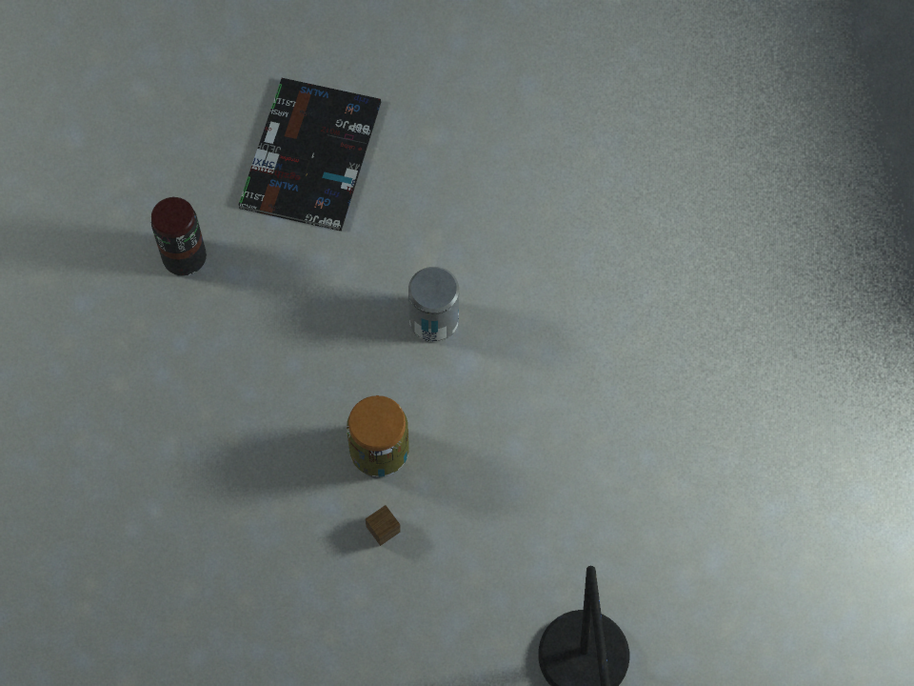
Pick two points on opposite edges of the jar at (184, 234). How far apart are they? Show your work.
True span ≈ 6.7 cm
Endpoints: (156, 242), (200, 230)
Span in pixels = √((200 - 156)² + (242 - 230)²) = 46 px
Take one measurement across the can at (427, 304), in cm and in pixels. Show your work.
True span ≈ 7.1 cm
Endpoints: (408, 304), (458, 304)
Span in pixels = 458 - 408 = 50 px
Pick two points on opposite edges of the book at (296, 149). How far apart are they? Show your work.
True span ≈ 16.6 cm
Endpoints: (260, 138), (360, 169)
Span in pixels = √((360 - 260)² + (169 - 138)²) = 105 px
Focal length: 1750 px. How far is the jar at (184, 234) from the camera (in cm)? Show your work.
Distance = focal length × true span / span in pixels = 1750 × 6.7 / 46 = 254.9 cm
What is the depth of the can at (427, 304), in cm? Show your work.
Distance = focal length × true span / span in pixels = 1750 × 7.1 / 50 = 248.5 cm
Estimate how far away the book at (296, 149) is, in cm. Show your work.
Distance = focal length × true span / span in pixels = 1750 × 16.6 / 105 = 276.7 cm
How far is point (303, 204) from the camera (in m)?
2.694
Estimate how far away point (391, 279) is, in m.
2.654
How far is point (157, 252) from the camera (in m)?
2.670
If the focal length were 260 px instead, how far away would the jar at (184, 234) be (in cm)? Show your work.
Distance = focal length × true span / span in pixels = 260 × 6.7 / 46 = 37.9 cm
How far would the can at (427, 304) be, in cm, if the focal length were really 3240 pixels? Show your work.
Distance = focal length × true span / span in pixels = 3240 × 7.1 / 50 = 460.1 cm
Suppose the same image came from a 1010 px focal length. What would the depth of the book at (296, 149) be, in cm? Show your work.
Distance = focal length × true span / span in pixels = 1010 × 16.6 / 105 = 159.7 cm
